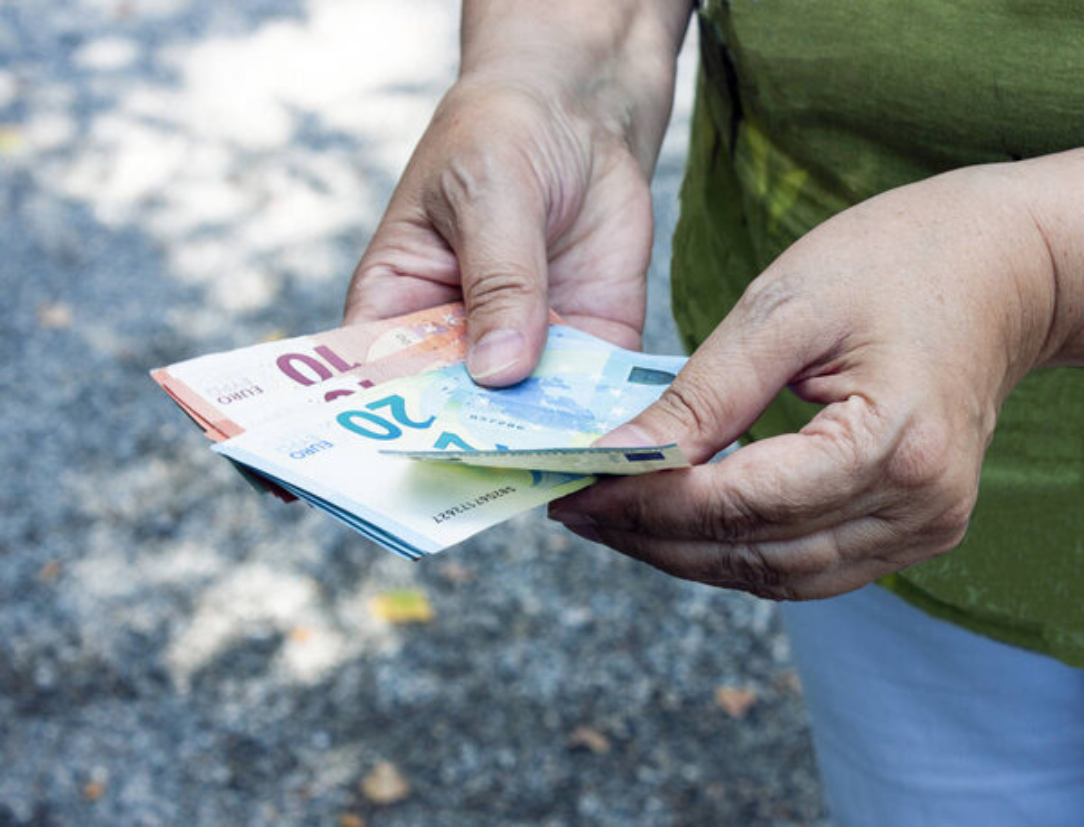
[request] The 20 euro banknote at (454,423) — depth? Answer in a sentence.
[reply] It's roughly 0.474 metres from the lens.
[request] Camera-to-spot at pixel (895,428) range? Answer in a sentence.
[reply] Its depth is about 0.403 metres.
[request] how far away is the spot at pixel (573,17) from the 20 euro banknote at (454,423)
Tell me briefly.
[reply] About 0.137 metres apart.
